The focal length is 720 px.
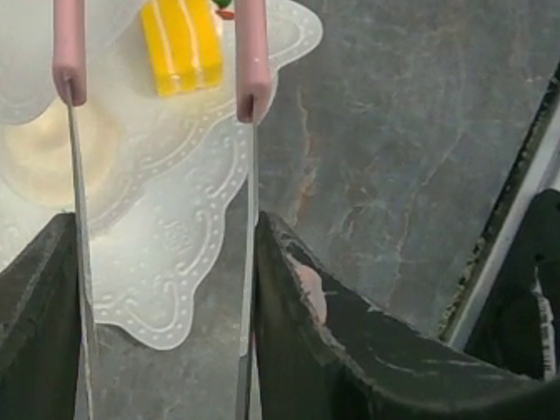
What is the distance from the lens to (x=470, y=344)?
48.9cm

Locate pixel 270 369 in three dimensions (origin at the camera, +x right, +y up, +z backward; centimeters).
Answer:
(-0.2, -2.5, -11.6)

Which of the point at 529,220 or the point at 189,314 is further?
the point at 529,220

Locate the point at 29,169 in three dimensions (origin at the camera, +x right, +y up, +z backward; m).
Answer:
(-0.110, 0.017, -0.303)

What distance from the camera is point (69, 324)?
112 mm

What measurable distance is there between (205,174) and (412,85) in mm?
165

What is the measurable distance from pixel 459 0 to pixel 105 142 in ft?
1.073

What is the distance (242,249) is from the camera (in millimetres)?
469

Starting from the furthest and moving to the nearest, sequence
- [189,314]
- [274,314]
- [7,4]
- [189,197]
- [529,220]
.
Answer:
[529,220] > [189,197] > [189,314] > [7,4] > [274,314]

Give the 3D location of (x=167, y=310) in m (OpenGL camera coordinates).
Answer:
(-0.069, -0.060, -0.438)

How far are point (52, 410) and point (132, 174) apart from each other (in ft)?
0.784

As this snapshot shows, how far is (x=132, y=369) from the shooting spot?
442mm

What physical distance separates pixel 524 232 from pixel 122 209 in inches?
11.64

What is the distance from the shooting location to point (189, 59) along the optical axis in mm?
324

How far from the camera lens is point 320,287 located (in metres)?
0.106

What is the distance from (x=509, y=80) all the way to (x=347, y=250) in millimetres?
177

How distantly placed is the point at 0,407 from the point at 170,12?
281 millimetres

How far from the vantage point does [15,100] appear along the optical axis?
0.656 ft

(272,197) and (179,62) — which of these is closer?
(179,62)

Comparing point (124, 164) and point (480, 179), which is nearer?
point (124, 164)

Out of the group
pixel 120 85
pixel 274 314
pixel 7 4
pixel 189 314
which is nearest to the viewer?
pixel 274 314

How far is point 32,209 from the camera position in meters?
0.320

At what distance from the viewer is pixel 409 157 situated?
0.509m
